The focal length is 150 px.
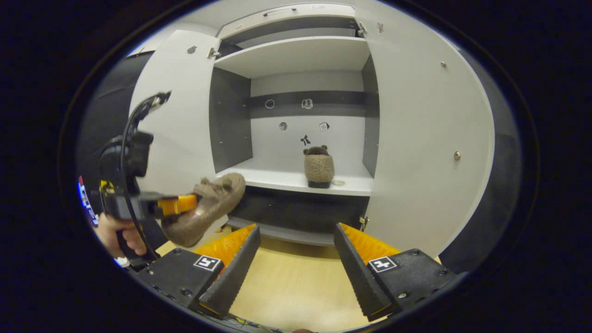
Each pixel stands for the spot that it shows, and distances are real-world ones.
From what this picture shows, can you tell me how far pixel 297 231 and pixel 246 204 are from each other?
10.70 inches

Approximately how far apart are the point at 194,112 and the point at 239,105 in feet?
0.855

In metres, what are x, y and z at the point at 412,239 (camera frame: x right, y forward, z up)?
(0.149, 0.126, -0.102)

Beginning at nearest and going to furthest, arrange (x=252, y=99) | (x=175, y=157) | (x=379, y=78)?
1. (x=379, y=78)
2. (x=175, y=157)
3. (x=252, y=99)

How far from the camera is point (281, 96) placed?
0.569m

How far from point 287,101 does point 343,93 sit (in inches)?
9.42

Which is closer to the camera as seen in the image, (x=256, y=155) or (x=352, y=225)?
(x=352, y=225)

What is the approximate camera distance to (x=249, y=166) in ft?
1.792

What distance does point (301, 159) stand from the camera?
634 mm

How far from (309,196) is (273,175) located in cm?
28.0

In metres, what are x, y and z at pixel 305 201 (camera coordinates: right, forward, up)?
(0.035, 0.627, -0.153)

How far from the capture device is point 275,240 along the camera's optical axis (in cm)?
53.6

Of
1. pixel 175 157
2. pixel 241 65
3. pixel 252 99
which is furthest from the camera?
pixel 252 99

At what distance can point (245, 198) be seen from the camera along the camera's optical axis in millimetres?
629

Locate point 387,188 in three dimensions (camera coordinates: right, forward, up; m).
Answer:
(0.164, 0.233, -0.039)

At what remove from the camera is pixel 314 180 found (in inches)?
13.21

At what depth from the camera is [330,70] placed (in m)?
0.471

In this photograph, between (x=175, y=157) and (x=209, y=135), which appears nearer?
(x=175, y=157)

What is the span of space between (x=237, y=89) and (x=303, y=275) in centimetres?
82.9

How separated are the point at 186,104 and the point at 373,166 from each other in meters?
0.574

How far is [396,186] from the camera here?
0.200 metres

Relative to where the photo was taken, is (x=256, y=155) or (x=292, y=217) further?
(x=256, y=155)

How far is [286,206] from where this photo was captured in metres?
0.594
